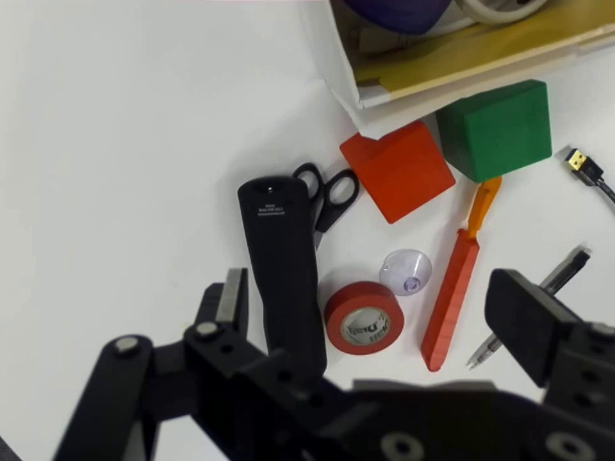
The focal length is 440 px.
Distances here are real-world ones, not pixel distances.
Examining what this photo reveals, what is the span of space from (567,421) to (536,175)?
31.0 cm

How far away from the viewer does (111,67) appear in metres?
0.272

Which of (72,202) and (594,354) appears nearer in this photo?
(594,354)

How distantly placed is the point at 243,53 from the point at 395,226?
17.4 centimetres

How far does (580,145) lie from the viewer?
342mm

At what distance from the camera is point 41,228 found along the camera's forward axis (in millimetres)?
314

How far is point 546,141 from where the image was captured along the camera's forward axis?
27.9 centimetres

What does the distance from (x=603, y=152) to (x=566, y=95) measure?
60 millimetres

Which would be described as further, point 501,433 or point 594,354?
point 594,354

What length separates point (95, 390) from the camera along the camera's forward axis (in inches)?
3.50

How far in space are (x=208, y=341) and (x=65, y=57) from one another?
24.4 centimetres

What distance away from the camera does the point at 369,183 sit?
0.279 m

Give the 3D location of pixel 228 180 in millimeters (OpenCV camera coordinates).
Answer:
(-58, -36, 316)

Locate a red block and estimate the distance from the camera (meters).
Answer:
(401, 170), 0.278 meters

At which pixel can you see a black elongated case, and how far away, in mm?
(283,257), 320 mm

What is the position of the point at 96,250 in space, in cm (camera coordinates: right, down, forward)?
(-16.3, 1.6, 32.8)

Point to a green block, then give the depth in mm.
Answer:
[507, 127], 273 mm

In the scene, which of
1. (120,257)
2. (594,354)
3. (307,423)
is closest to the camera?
(307,423)

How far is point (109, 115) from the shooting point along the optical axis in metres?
0.284

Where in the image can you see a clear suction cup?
(405,265)

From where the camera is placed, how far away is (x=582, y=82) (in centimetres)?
31.9

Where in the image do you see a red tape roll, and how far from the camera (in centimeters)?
(364, 297), 36.0 centimeters

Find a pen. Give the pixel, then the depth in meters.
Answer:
[569, 271], 0.390 meters
